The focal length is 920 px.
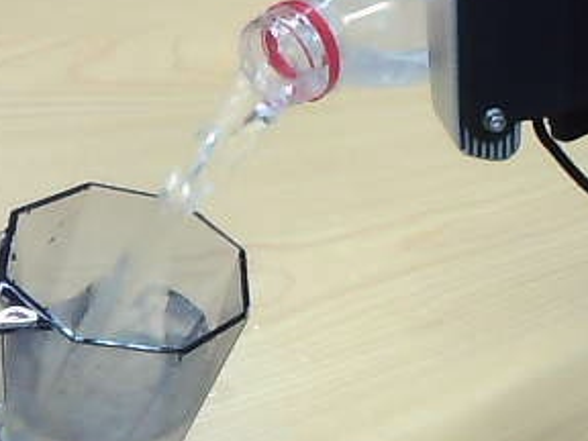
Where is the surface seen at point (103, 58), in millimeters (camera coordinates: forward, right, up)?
(597, -115, 98)

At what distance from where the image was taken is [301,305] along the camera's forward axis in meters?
0.475

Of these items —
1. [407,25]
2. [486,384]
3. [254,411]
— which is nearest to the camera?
[407,25]

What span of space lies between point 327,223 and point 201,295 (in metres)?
0.210

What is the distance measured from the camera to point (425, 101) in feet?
2.260

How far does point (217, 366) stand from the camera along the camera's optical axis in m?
0.316

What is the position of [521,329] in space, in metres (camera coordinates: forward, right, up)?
(0.513, 0.129, -0.062)

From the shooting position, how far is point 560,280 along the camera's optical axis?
0.563 m

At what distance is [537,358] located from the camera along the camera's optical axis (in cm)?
49.7

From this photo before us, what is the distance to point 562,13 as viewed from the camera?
0.931 ft

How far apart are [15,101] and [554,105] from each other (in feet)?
1.102

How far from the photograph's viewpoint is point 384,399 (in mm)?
439

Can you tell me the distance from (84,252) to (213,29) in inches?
14.29

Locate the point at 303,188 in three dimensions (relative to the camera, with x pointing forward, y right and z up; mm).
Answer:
(556, 6, 19)

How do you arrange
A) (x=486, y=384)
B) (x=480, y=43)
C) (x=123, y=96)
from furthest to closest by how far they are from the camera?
(x=123, y=96) → (x=486, y=384) → (x=480, y=43)

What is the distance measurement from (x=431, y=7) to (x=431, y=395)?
0.733 feet

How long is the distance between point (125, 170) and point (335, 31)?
0.240 m

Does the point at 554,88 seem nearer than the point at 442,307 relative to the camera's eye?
Yes

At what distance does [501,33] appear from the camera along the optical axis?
0.282 m

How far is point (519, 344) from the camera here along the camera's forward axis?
50.2cm

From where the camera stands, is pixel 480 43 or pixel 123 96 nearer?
pixel 480 43

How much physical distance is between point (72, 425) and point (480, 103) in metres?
0.170
